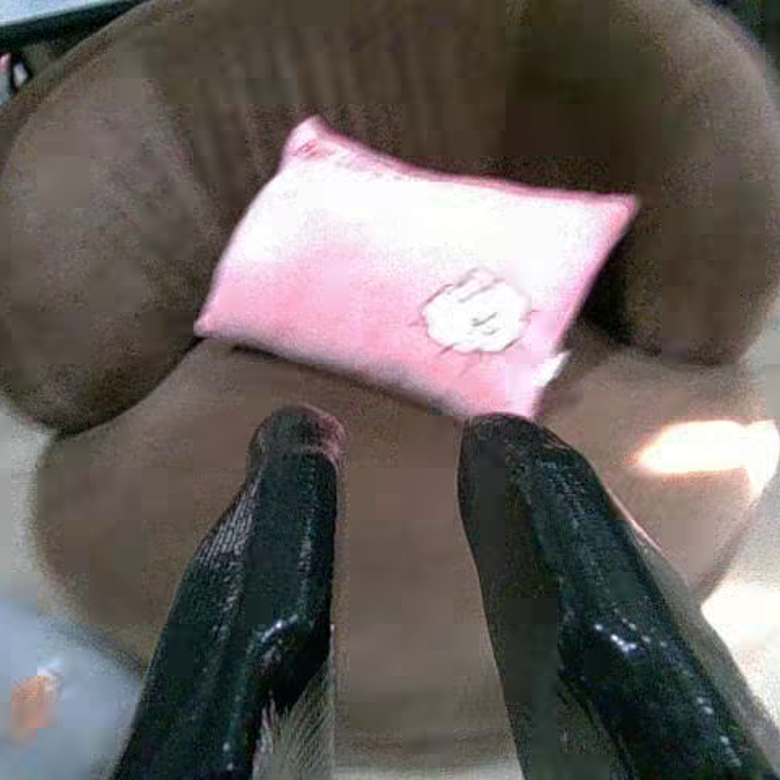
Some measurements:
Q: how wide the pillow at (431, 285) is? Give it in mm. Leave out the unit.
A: 226
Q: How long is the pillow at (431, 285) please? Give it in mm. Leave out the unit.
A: 359
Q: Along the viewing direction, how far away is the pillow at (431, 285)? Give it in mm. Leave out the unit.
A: 587
